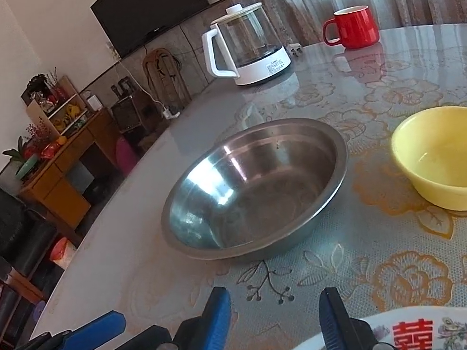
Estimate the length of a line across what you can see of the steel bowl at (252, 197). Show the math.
Physical size ≈ 16.3 cm
Edges: (166, 241), (346, 147)
Size in the image = √((346 - 166)² + (241 - 147)²) = 203 px
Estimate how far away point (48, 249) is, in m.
1.924
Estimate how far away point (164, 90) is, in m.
2.080
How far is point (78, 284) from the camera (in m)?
0.338
